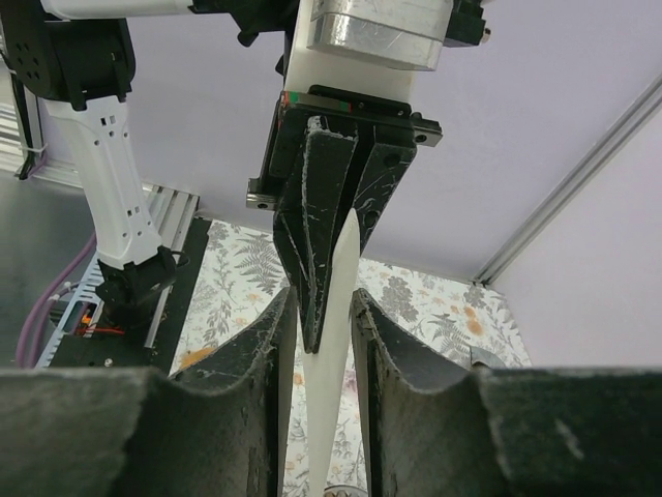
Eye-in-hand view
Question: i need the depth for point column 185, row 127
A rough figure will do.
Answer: The camera is 740 millimeters from point column 185, row 127.

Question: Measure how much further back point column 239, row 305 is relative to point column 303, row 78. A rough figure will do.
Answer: My estimate is 521 millimeters.

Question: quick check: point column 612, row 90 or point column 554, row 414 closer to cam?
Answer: Point column 554, row 414 is closer.

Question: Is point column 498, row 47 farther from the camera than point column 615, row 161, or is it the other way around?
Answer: Point column 615, row 161 sits farther back.

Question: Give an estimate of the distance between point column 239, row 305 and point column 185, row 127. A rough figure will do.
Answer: Approximately 341 millimeters.

